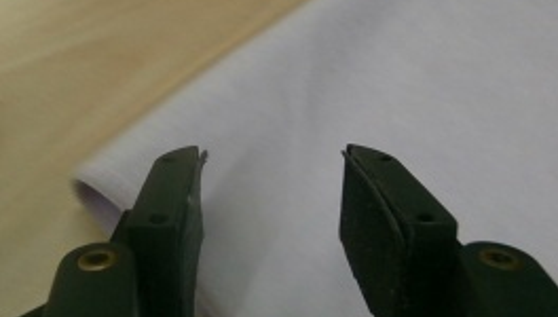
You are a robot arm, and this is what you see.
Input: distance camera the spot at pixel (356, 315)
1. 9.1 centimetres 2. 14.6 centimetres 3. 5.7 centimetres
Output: 2
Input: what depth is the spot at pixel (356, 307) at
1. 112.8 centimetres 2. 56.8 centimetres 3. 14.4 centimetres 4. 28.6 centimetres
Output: 3
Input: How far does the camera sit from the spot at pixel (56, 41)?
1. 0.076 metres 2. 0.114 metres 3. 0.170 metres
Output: 3
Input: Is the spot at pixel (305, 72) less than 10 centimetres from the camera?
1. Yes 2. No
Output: 2
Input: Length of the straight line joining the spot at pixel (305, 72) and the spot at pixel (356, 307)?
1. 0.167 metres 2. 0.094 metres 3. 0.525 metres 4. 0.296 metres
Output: 2
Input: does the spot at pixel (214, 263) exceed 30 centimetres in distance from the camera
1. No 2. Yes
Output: 1
